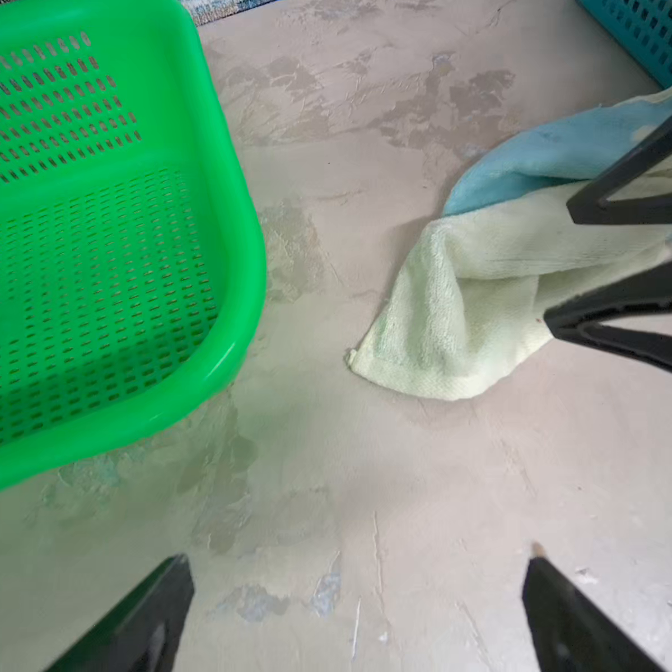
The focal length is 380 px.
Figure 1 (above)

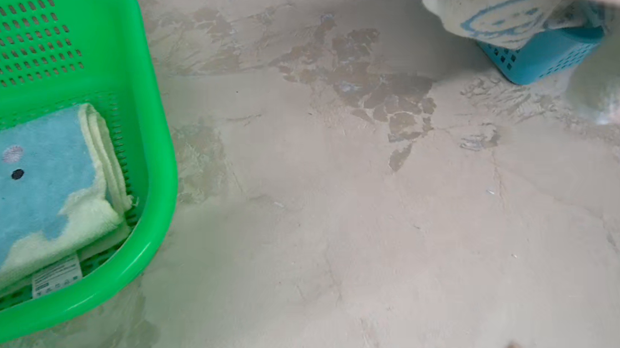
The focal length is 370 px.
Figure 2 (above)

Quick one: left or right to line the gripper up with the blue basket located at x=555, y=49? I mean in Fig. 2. right
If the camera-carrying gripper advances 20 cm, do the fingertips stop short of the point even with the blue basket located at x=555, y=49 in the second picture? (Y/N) Y.
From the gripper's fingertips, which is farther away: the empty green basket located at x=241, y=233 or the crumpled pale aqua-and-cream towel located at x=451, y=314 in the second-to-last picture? crumpled pale aqua-and-cream towel
